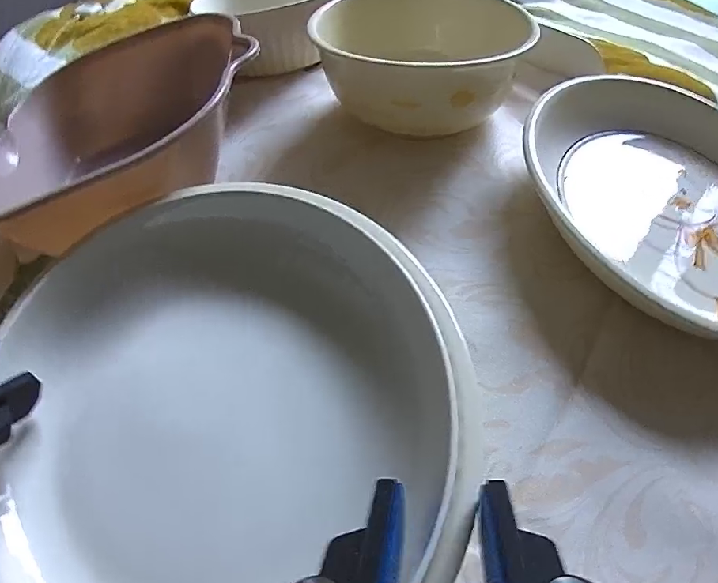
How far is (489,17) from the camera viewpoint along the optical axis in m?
0.234

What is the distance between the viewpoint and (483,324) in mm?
178

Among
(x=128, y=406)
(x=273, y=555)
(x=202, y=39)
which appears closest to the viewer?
(x=273, y=555)

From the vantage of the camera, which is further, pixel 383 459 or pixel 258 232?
pixel 258 232

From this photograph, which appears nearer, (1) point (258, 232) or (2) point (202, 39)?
(1) point (258, 232)

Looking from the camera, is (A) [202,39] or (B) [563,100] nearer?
(B) [563,100]

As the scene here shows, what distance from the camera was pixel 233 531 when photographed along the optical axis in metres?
0.134

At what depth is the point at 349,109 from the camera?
0.236 meters

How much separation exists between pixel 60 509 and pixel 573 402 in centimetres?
19.0

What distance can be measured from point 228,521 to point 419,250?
12.8 centimetres

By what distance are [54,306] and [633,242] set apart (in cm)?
24.6

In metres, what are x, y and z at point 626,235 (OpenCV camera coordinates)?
(0.120, -0.030, 0.197)

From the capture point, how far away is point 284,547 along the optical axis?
0.129 m

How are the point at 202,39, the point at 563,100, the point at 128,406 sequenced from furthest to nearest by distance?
the point at 202,39
the point at 563,100
the point at 128,406

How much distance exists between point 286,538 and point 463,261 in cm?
12.5

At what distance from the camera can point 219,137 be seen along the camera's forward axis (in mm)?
204

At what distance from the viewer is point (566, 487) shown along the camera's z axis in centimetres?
14.0

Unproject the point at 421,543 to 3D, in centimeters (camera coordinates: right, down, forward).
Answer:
(1.5, 6.4, 11.2)

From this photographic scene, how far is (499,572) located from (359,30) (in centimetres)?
26.9

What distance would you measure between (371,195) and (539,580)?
18.1cm

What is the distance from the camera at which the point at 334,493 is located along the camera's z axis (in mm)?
137

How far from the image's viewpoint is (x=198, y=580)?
0.125 metres

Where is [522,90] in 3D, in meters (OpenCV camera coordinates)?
(0.091, -0.123, 0.260)
